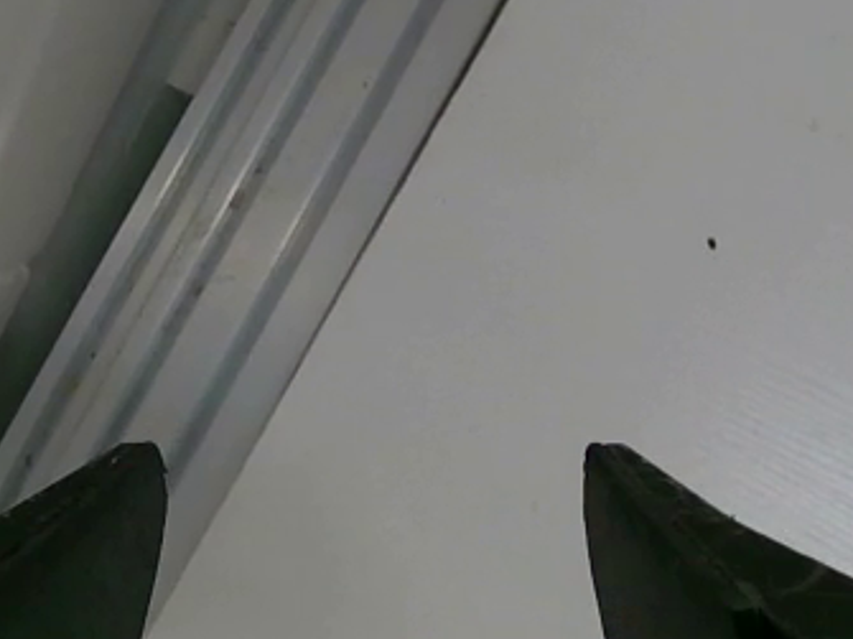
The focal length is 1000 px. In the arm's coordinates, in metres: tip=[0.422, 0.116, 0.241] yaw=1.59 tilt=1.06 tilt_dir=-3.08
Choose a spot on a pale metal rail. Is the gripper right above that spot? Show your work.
Pale metal rail: at (322, 113)
Going straight down, the gripper lands at: (441, 501)
Gap right in the picture ~ -0.048 m
Gap up in the picture ~ 0.160 m
Picture right, in the arm's axes = (cos(yaw), sin(yaw)) = (cos(1.59), sin(1.59)) = (-0.019, 1.000)
Picture up, in the arm's axes = (-sin(yaw), cos(yaw)) = (-1.000, -0.019)
Move = gap right * picture right + gap up * picture up = -0.048 * (-0.019, 1.000) + 0.160 * (-1.000, -0.019) = (-0.159, -0.051) m
Goal = tip + move = (0.422, 0.116) + (-0.159, -0.051) = (0.263, 0.065) m
Length of the move = sqrt((-0.159)**2 + (-0.051)**2) = 0.167 m
Lined up (within 0.02 m)? 0.167 >= 0.02, so no
